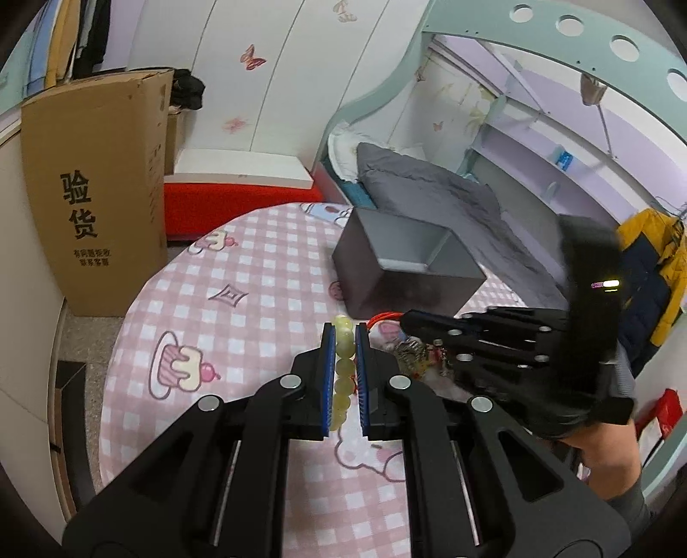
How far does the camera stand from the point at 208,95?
0.938m

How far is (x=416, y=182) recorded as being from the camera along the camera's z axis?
127.2cm

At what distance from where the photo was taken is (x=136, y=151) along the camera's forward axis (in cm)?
44.8

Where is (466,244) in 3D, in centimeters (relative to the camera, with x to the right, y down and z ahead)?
(48.5, -8.3, 98.7)

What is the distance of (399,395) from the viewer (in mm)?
72

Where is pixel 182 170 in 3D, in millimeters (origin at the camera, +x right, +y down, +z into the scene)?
(-674, -391, 900)

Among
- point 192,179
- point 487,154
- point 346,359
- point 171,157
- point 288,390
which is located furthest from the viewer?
point 487,154

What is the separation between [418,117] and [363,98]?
1.355ft

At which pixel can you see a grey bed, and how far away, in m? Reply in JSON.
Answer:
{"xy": [451, 202], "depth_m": 1.279}

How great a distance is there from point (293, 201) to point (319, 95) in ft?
1.940

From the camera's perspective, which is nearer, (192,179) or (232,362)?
(232,362)

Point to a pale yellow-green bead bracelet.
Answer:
(345, 369)

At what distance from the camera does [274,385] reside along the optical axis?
77 mm

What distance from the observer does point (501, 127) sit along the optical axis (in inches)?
60.14

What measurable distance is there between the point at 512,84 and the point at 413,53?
3.037 ft

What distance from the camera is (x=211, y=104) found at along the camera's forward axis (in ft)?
3.213

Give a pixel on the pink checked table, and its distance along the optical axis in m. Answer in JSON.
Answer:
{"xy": [241, 309], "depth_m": 0.207}

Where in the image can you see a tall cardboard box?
(95, 185)

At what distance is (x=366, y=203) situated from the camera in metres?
1.106

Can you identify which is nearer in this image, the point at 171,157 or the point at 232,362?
the point at 232,362

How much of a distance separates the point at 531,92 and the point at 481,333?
1.721 metres
